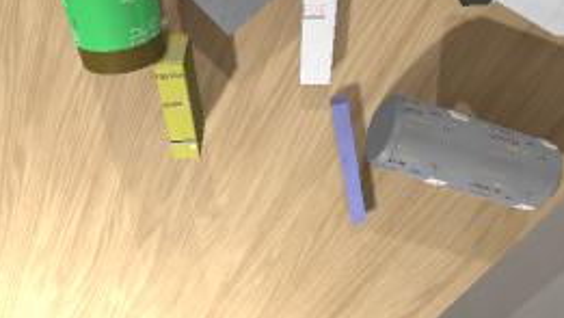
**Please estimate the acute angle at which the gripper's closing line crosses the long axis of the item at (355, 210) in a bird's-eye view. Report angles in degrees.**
78

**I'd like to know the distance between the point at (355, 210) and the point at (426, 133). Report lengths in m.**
0.113

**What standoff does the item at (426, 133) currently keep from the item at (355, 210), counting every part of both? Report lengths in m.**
0.009

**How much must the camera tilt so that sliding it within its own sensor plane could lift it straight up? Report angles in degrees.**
53

